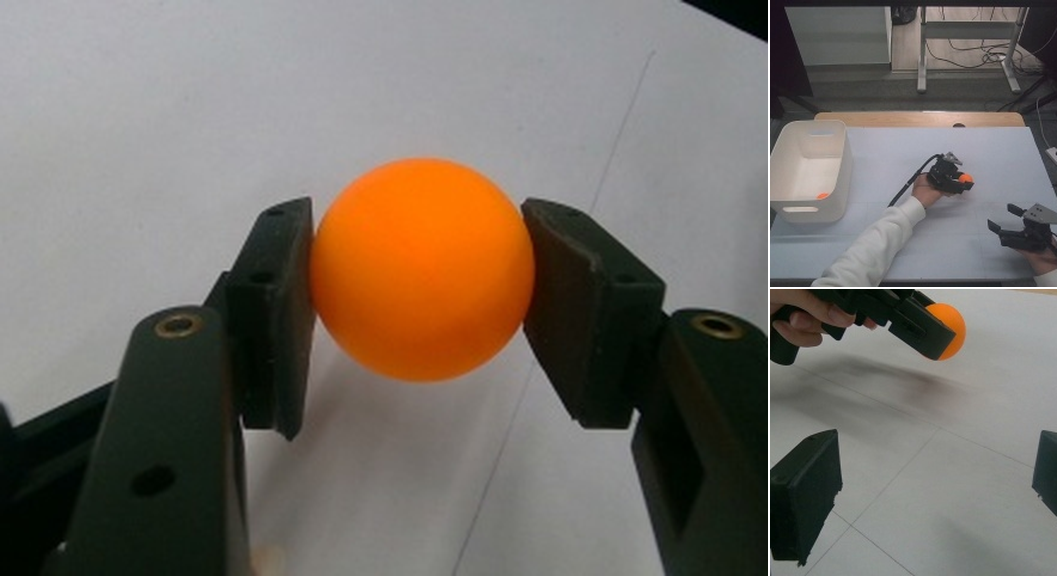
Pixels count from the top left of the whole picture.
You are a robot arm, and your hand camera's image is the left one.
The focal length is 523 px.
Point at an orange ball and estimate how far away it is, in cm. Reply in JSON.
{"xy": [423, 265], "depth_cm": 7.8}
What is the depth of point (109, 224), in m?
0.142
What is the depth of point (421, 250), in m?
0.077
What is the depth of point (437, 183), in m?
0.081
